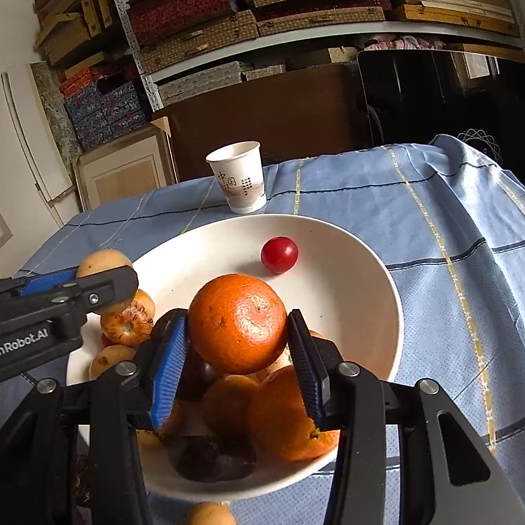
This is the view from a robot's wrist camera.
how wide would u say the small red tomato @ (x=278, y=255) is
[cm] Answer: ~3.3 centimetres
